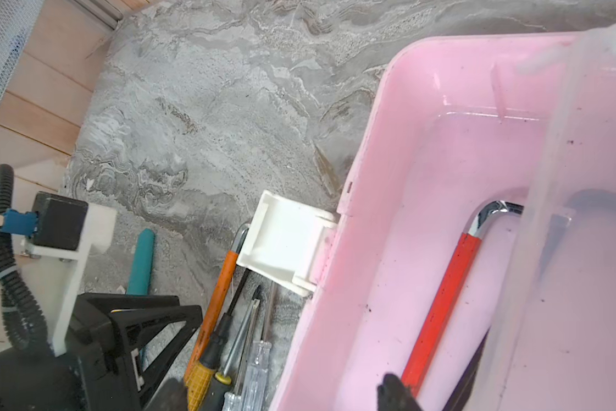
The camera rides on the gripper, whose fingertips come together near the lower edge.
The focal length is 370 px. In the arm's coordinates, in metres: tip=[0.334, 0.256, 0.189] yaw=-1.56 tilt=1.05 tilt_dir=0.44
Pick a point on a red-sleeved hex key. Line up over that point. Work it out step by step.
Red-sleeved hex key: pixel (440, 303)
Spot straight below the gripper: (439, 383)
Gap right in the picture ≈ 0.010 m
Gap up in the picture ≈ 0.040 m
Picture right, in the arm's axes = (cos(yaw), sin(yaw)) = (cos(-1.56), sin(-1.56)) = (0.011, -1.000)
Picture up, in the arm's axes = (-sin(yaw), cos(yaw)) = (1.000, 0.011)
Move = gap right × picture right + gap up × picture up = 0.010 × (0.011, -1.000) + 0.040 × (1.000, 0.011) = (0.040, -0.010) m
Goal = tip + move = (0.334, 0.256) + (0.040, -0.010) = (0.374, 0.246) m
Length of the move = √(0.040² + (-0.010)²) = 0.041 m
Lined up before the move (within 0.02 m)? 0.041 ≥ 0.02, so no
